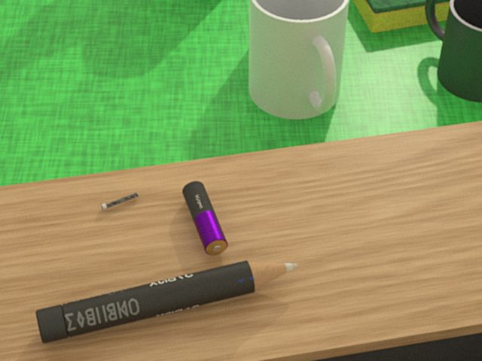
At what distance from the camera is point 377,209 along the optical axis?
1.975 ft

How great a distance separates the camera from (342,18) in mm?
840

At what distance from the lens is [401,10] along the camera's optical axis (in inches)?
38.38

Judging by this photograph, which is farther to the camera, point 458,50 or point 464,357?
point 458,50

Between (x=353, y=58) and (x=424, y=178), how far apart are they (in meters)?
0.36

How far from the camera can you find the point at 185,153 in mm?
868

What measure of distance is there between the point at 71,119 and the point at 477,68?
37.6cm

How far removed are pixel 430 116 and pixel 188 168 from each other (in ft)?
1.15

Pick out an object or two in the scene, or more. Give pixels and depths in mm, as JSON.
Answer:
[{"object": "mug", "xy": [296, 56], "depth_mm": 844}, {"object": "bolt", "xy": [118, 201], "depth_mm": 602}]

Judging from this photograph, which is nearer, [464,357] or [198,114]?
[464,357]

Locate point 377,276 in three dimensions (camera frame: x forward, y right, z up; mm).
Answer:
(566, 80, -56)

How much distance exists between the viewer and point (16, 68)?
3.111ft

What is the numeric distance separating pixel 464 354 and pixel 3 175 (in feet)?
1.42

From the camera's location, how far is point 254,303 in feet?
1.81

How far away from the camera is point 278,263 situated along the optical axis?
21.89 inches

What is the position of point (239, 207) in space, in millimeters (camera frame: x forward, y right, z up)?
(603, -1, -17)

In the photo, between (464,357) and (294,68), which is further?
(294,68)

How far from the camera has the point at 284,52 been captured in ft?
2.77
